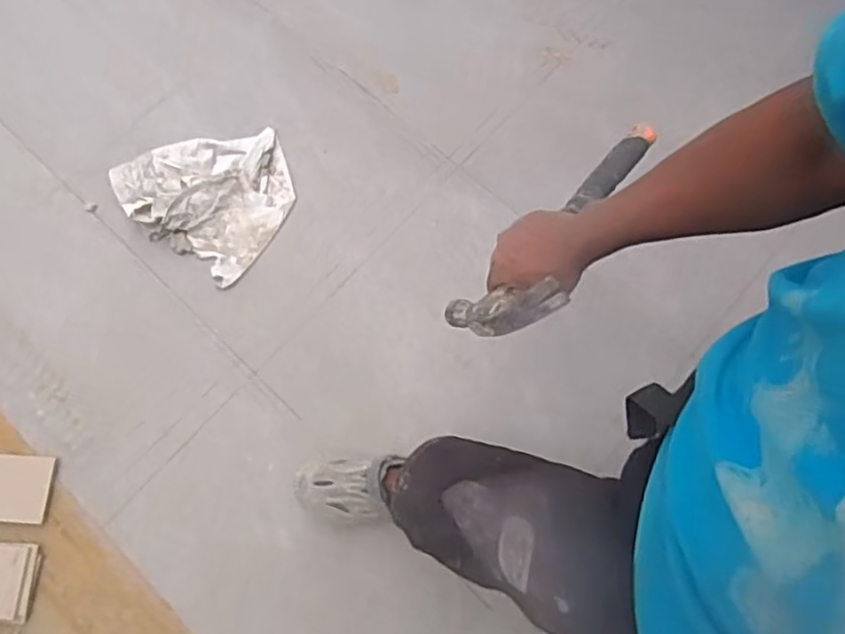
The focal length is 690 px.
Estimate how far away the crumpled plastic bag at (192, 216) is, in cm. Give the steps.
Edge pixels: (125, 215), (286, 162)
Physical size ~ 34.2 cm
Apparent size = sqrt((286 - 125)**2 + (215 - 162)**2) = 169 px
Depth = focal length * physical size / apparent size = 690 * 34.2 / 169 = 139.6 cm
